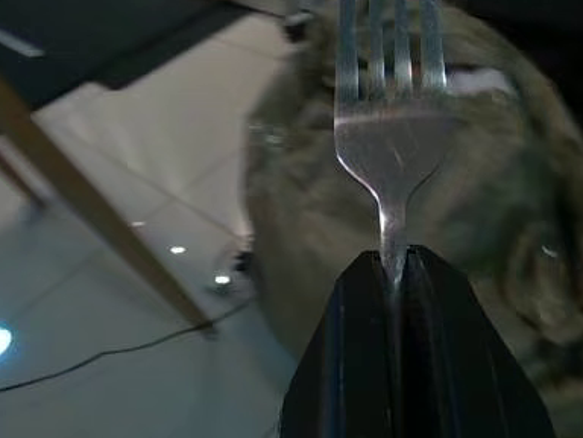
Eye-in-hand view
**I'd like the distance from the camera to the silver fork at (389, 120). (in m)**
0.126 m

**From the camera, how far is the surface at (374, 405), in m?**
0.071 m

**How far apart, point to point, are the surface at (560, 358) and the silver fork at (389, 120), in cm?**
56.6 cm

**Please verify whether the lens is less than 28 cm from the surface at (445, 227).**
no

